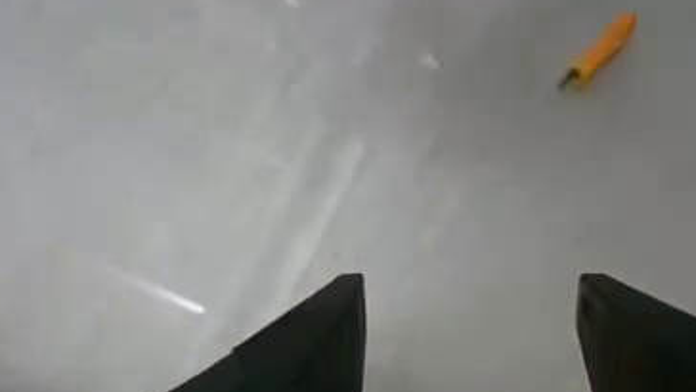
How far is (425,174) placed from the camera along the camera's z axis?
311 millimetres

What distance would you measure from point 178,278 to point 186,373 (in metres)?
0.043

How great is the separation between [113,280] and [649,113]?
28.5 cm

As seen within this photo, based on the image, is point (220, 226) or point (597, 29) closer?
point (220, 226)

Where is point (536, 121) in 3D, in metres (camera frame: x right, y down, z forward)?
(0.100, -0.040, 0.321)

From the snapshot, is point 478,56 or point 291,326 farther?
point 478,56

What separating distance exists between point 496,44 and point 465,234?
0.109 m

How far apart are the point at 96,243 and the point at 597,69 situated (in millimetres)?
268

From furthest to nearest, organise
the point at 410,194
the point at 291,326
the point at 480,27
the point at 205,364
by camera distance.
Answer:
the point at 480,27
the point at 410,194
the point at 205,364
the point at 291,326

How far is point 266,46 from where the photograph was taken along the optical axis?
331mm

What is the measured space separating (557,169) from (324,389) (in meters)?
0.265

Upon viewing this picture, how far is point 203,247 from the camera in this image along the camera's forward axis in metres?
0.299

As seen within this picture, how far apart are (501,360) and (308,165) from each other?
133 mm

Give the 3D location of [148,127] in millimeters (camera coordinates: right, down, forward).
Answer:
(-97, -34, 317)

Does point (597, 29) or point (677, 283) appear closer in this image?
point (677, 283)

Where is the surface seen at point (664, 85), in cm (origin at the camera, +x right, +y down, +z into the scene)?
(17.6, -6.2, 32.9)

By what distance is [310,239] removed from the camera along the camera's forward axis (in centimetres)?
30.1

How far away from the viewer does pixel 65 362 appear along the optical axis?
0.284 m

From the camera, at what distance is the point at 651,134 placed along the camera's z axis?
319 mm

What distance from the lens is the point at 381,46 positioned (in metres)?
0.333

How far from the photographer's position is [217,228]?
0.302 m

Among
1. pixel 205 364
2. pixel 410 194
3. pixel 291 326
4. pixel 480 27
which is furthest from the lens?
pixel 480 27

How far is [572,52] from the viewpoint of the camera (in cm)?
33.3
